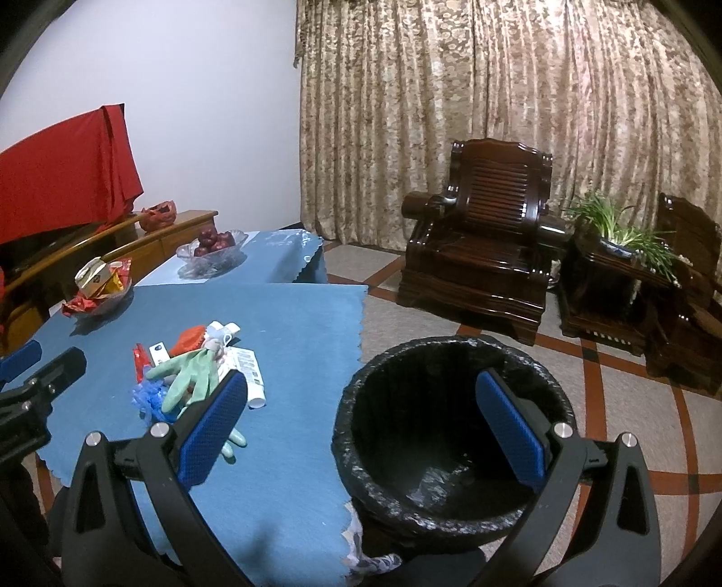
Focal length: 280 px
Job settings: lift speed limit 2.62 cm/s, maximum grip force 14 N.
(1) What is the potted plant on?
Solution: a dark wooden side table
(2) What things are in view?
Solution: There are blue-covered tables with a pile of mixed items and bowls, a black-lined bin, dark wooden chairs, a potted plant, patterned curtains and a red cloth.
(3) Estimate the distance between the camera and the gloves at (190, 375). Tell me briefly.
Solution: Estimated at 34.2 cm.
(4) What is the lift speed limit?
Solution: 2.62 cm/s
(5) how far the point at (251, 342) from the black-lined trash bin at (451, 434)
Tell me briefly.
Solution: I'd say 44.4 cm.
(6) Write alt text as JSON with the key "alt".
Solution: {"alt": "Robot grippers facing a cluttered table and an open bin in a room with wooden chairs and curtains"}
